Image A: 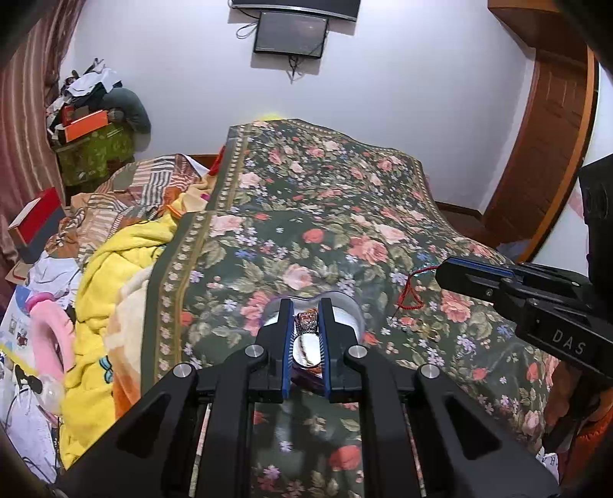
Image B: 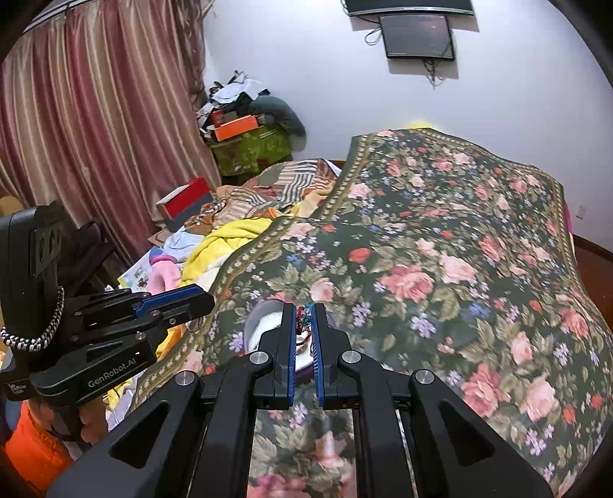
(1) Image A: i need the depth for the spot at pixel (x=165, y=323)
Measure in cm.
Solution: approx. 21.8 centimeters
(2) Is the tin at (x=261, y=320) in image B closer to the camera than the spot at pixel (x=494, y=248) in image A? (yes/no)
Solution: yes
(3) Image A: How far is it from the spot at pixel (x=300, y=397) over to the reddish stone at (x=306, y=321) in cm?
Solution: approx. 11.0 centimeters
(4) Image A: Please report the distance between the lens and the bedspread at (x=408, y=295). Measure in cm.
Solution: approx. 28.5 centimeters
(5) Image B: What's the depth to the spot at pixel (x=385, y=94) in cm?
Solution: approx. 112.6 centimeters
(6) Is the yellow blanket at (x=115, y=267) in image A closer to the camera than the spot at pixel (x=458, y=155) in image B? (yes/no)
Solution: yes
